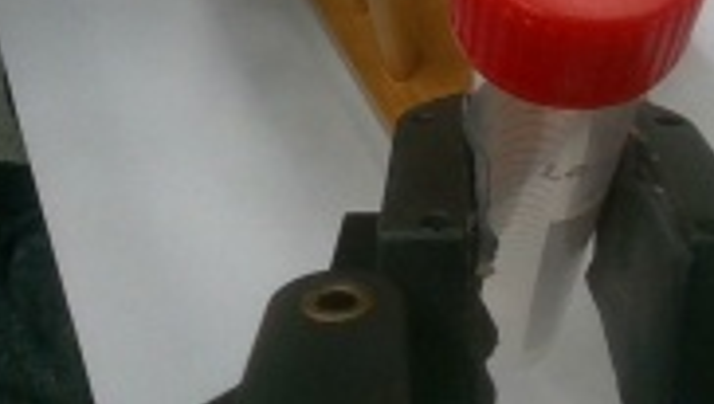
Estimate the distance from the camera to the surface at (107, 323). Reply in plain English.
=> The distance between the lens and the surface at (107, 323) is 240 millimeters.
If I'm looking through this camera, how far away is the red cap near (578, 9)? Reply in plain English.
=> Relative to the camera, the red cap near (578, 9) sits at a depth of 49 millimeters.
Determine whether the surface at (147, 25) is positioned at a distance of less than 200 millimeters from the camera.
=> no
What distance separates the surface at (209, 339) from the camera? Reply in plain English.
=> The estimated depth of the surface at (209, 339) from the camera is 232 millimeters.
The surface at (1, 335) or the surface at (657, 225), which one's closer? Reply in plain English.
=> When the surface at (657, 225) and the surface at (1, 335) are compared by distance to the camera, the closer is the surface at (657, 225).
